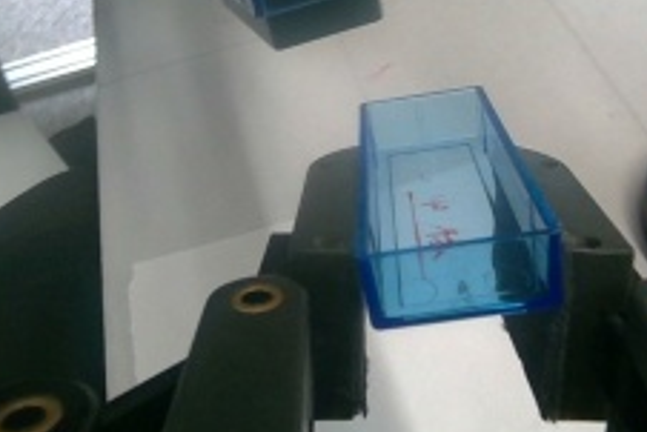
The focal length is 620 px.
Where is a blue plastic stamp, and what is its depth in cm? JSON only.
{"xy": [459, 258], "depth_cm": 7.7}
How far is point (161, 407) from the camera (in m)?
0.065
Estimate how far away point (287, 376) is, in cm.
5.9
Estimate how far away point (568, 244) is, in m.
0.075
